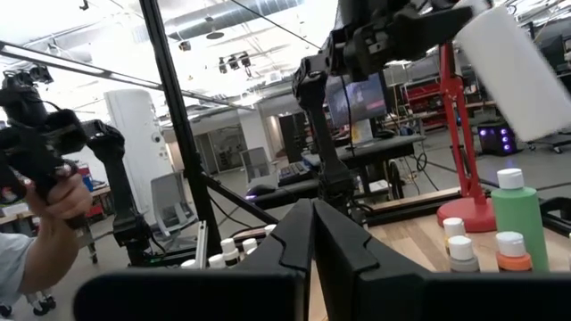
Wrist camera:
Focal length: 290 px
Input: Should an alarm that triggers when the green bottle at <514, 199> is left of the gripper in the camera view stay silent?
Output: Yes
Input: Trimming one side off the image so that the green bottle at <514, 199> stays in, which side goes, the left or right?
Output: Left
